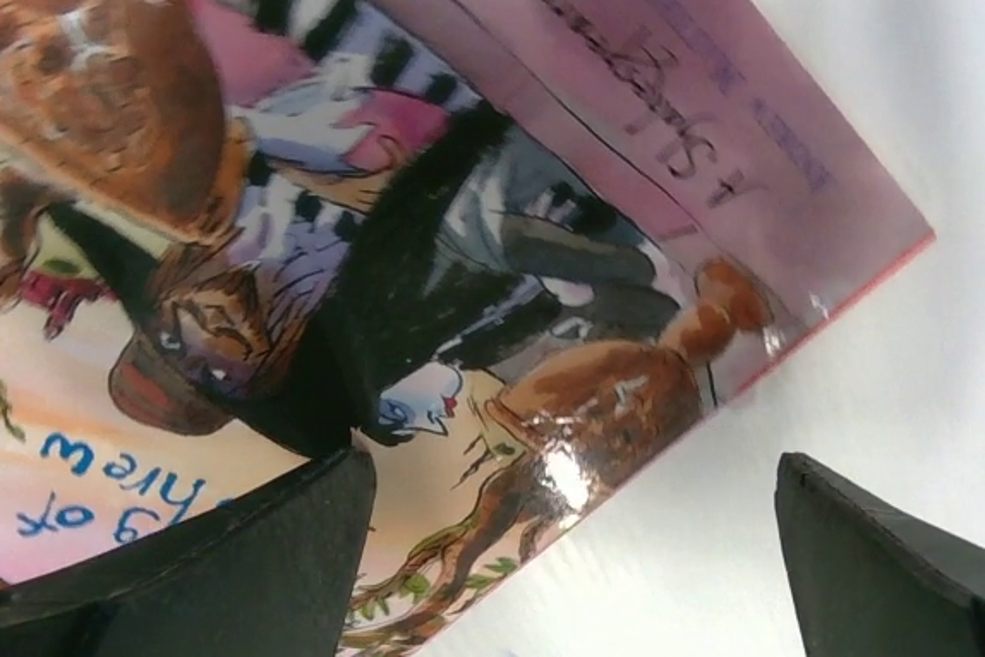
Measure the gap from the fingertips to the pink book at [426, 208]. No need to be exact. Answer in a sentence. The pink book at [426, 208] lies roughly 6 centimeters from the fingertips.
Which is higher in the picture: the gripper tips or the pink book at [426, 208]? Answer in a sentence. The pink book at [426, 208] is higher in the picture.
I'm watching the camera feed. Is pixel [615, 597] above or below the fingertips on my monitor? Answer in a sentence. Pixel [615, 597] appears below the fingertips in the frame.
